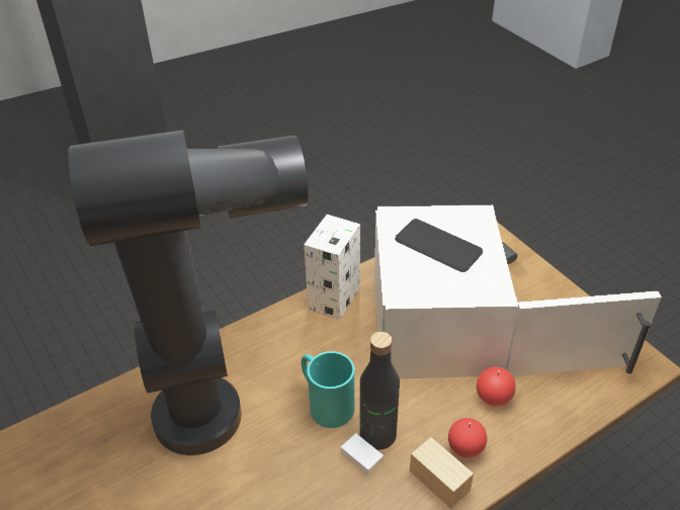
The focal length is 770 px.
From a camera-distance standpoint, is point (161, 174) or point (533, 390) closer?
point (161, 174)

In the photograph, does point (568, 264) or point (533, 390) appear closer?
point (533, 390)

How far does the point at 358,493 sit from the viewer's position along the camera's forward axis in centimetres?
116.3

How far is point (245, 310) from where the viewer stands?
2401mm

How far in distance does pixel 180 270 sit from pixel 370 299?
59.6 centimetres

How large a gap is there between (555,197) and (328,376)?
177.2cm

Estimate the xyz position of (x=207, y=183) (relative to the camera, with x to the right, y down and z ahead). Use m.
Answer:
(-0.154, -0.083, 0.903)

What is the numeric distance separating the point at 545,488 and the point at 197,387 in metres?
1.134

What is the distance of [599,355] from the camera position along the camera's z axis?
4.268 feet

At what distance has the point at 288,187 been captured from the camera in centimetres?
112.0

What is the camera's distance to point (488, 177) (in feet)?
9.477

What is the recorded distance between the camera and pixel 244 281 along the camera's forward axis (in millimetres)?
2493

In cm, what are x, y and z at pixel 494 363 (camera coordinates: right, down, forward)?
(26.3, 18.6, 129.9)

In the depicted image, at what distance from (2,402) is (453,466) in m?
1.503

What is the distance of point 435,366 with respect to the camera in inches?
51.25

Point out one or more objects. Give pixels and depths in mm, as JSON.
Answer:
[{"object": "box", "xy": [333, 266], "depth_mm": 1339}, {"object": "mug", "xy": [330, 400], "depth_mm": 1200}, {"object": "block", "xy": [361, 454], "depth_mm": 1191}]

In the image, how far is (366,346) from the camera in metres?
1.377

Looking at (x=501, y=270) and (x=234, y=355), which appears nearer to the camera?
(x=501, y=270)
